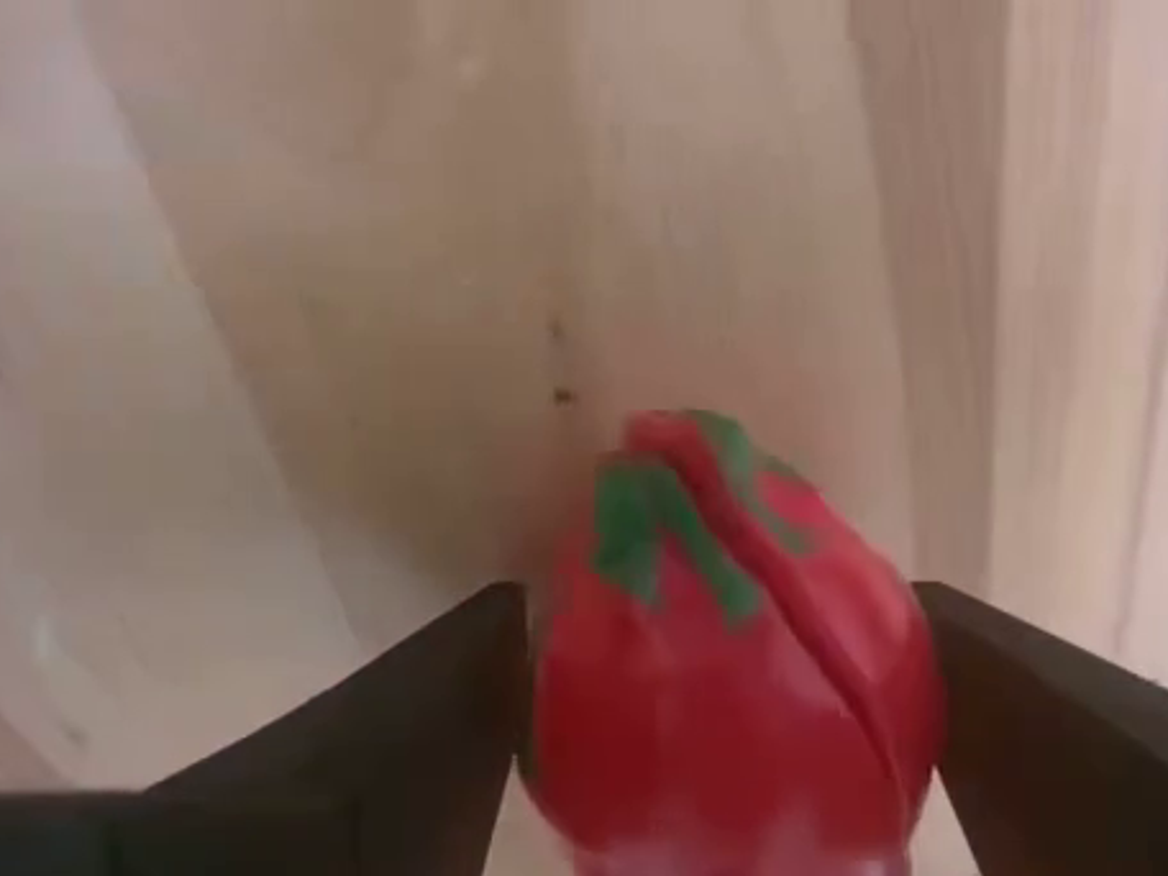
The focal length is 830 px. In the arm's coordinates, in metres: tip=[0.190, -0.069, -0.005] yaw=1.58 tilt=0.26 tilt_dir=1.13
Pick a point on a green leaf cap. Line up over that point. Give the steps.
Green leaf cap: at (633, 526)
Going straight down, the gripper lands at: (729, 610)
Gap right in the image: about -0.015 m
Gap up in the image: about 0.019 m
Image right, in the arm's axes = (cos(yaw), sin(yaw)) = (cos(1.58), sin(1.58)) = (-0.009, 1.000)
Image up, in the arm's axes = (-sin(yaw), cos(yaw)) = (-1.000, -0.009)
Move = gap right * image right + gap up * image up = -0.015 * (-0.009, 1.000) + 0.019 * (-1.000, -0.009) = (-0.019, -0.015) m
Target = tip + move = (0.190, -0.069) + (-0.019, -0.015) = (0.171, -0.084) m
Distance to move = sqrt((-0.019)^2 + (-0.015)^2) = 0.024 m
Lined up before the move (within 0.02 m)? 0.024 >= 0.02, so no
